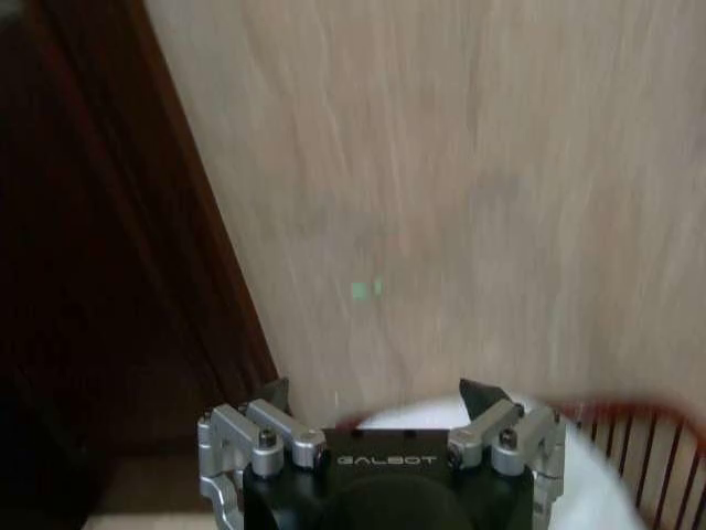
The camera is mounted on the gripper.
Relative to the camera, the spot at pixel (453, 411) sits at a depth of 409 mm.
